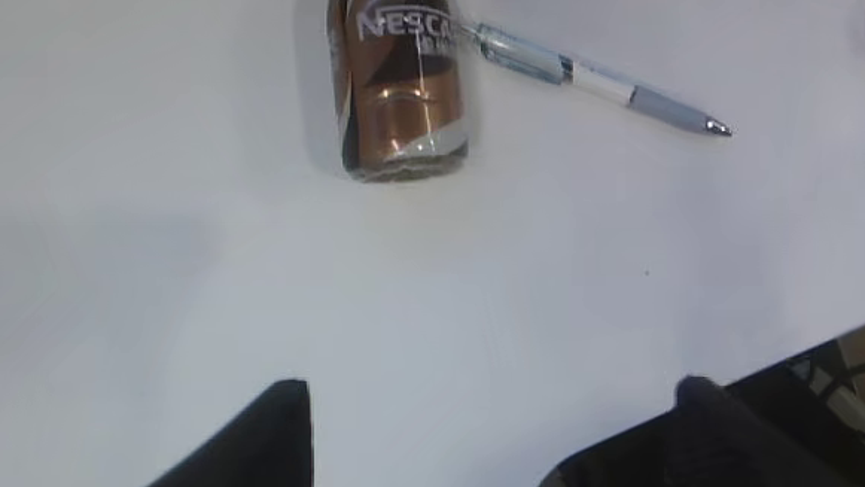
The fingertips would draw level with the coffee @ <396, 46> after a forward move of 22 cm.
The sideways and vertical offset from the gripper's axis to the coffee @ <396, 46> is 4 cm to the left and 4 cm up.
